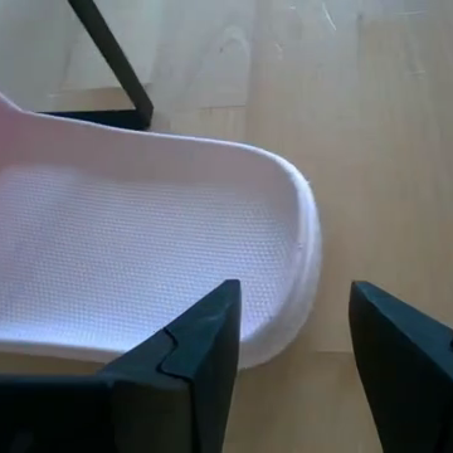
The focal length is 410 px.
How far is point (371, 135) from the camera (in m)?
0.16
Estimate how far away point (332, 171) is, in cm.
15.7
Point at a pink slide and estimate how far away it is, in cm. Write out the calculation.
Position in the image: (49, 228)
Edge pixels: (78, 358), (89, 123)
Span in the image = sqrt((89 - 78)^2 + (358 - 123)^2) = 235 px
Real span ≈ 8.5 cm
Depth = focal length * real span / span in the image = 410 * 8.5 / 235 = 14.8 cm
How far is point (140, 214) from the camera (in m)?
0.15
